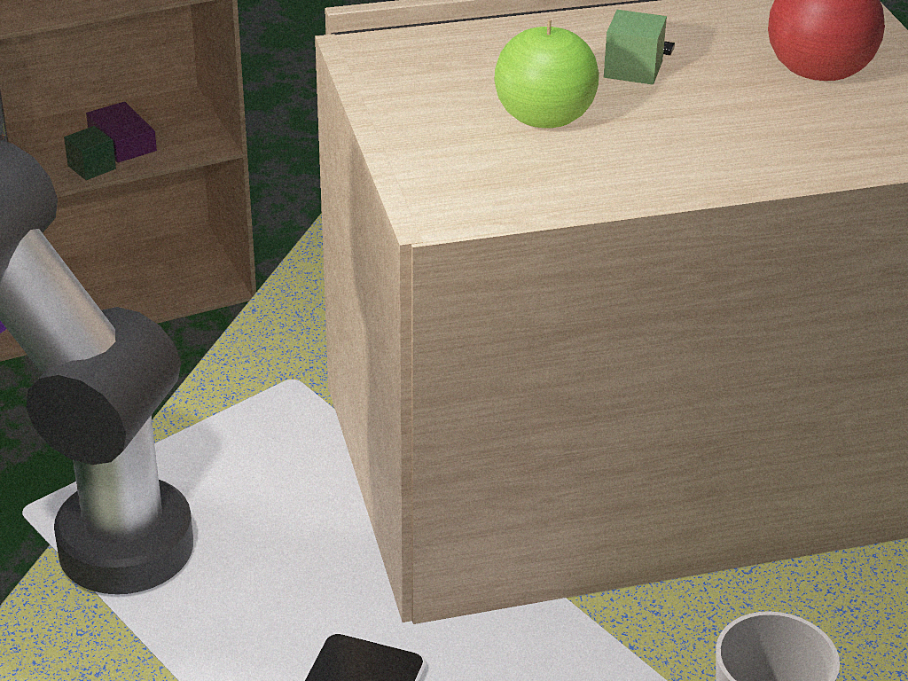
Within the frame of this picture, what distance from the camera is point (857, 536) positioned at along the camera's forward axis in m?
1.364

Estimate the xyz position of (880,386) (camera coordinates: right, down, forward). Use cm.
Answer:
(29.9, 3.2, 127.5)

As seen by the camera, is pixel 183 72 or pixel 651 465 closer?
pixel 651 465

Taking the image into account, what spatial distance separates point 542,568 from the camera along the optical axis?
1.300 m

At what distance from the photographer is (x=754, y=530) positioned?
4.368ft

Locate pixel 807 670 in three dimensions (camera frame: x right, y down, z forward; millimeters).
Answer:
(228, 213, 1169)

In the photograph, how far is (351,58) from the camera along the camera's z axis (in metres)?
1.292

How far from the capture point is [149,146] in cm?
291.0

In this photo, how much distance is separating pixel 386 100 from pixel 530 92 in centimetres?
11.7

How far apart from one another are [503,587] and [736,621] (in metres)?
0.204

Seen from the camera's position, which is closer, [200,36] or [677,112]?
[677,112]

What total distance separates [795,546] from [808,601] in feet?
0.153

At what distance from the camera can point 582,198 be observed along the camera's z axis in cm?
115.0

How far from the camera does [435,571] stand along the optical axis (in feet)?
4.182

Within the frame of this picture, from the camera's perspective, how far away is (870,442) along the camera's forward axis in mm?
1306

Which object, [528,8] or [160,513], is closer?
[160,513]

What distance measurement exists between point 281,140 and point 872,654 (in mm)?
2397
